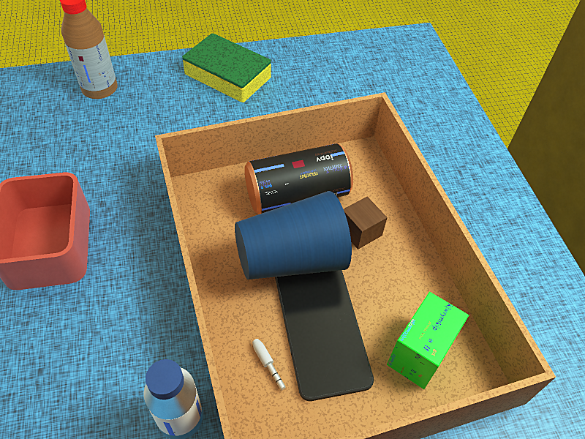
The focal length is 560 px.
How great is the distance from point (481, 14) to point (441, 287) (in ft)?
5.741

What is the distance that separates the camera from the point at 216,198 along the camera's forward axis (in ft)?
2.327

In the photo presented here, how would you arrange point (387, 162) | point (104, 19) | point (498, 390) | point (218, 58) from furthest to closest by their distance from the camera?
1. point (104, 19)
2. point (218, 58)
3. point (387, 162)
4. point (498, 390)

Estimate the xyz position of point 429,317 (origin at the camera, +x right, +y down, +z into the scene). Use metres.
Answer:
(0.135, 0.097, 0.550)

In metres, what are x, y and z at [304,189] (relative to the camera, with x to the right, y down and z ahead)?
(0.014, -0.035, 0.662)

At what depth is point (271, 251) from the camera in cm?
57.0

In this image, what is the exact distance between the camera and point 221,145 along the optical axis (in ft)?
2.327

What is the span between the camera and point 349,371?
0.572m

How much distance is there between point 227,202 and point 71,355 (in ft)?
0.830

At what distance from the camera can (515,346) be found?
0.551 m

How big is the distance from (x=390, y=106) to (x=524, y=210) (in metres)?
0.218

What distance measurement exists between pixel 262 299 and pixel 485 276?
0.239 m

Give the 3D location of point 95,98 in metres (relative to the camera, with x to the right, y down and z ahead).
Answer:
(-0.287, -0.176, 0.814)

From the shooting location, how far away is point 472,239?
0.597 meters

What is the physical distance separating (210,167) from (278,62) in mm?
244

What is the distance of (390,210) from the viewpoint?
2.322 feet

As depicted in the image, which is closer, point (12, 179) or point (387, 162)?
point (12, 179)

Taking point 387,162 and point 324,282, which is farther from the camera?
point 387,162

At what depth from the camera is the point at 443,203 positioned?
2.066 feet

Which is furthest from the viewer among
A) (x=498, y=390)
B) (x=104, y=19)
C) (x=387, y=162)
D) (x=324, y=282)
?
(x=104, y=19)

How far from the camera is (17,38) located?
1.907 m

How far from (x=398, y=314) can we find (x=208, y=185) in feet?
0.952
